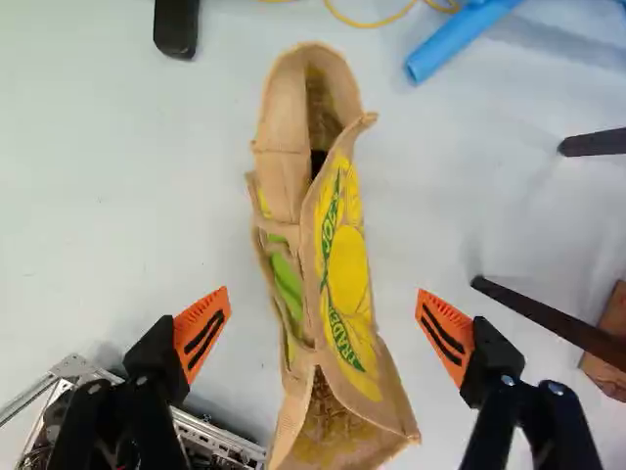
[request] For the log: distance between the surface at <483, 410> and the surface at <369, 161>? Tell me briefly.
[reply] Looks like 0.486 m.
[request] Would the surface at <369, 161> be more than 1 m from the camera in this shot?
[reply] No.
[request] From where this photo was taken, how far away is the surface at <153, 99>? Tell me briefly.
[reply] 0.447 m.
